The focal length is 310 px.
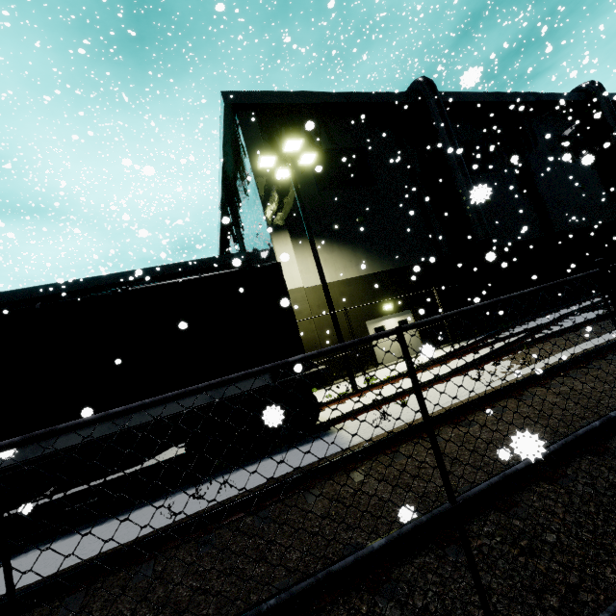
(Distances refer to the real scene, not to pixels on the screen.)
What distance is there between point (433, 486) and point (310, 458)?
108 inches

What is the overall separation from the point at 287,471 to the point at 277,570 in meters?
2.63

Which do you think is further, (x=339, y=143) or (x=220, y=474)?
(x=339, y=143)

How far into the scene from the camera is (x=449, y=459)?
4262mm

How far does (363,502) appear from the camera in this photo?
12.5 feet

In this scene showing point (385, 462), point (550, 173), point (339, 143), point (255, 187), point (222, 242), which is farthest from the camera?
point (222, 242)

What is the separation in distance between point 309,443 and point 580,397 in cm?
492

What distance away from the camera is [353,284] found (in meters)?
16.8

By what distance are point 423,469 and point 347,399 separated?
218 inches

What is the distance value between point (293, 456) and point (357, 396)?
13.6 ft

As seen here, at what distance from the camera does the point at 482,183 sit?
21188mm

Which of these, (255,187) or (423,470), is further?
(255,187)

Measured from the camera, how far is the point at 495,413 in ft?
17.7

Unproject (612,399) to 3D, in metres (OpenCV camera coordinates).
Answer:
(4.61, 1.39, 4.66)

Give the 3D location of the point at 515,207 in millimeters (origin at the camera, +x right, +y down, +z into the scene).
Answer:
(14584, -7072, 21656)

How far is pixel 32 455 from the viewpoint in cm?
526

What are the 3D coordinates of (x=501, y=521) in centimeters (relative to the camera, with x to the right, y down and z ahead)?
(177, 195, 281)

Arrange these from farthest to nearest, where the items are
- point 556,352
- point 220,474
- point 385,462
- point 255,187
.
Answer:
point 255,187 → point 556,352 → point 220,474 → point 385,462

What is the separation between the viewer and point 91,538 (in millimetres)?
4980

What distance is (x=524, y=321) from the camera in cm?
1552

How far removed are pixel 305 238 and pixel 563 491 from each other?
14893 mm

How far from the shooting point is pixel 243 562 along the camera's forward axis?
3309 mm

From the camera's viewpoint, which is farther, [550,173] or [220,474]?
[550,173]
